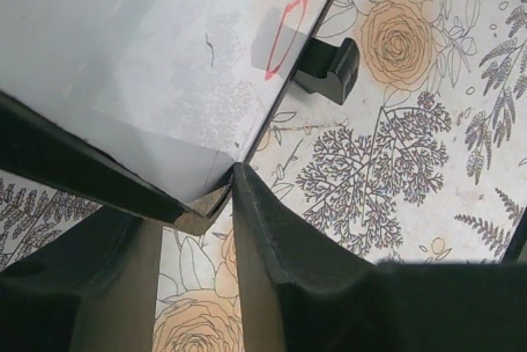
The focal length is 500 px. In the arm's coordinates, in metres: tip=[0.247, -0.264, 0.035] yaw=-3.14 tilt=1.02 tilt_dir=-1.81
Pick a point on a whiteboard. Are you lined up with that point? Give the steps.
Whiteboard: at (145, 21)
Where the gripper would land if lowered straight down: (199, 170)
Error right in the picture ≈ -0.038 m
Error up in the picture ≈ 0.022 m
Picture right, in the arm's axes = (cos(yaw), sin(yaw)) = (cos(-3.14), sin(-3.14)) = (-1.000, -0.002)
Picture up, in the arm's axes = (-sin(yaw), cos(yaw)) = (0.002, -1.000)
Move = error right × picture right + error up × picture up = -0.038 × (-1.000, -0.002) + 0.022 × (0.002, -1.000) = (0.038, -0.022) m
Target = tip + move = (0.247, -0.264) + (0.038, -0.022) = (0.285, -0.286) m
Distance to move = √(0.038² + (-0.022)²) = 0.044 m
Lined up (within 0.02 m)? 0.044 ≥ 0.02, so no
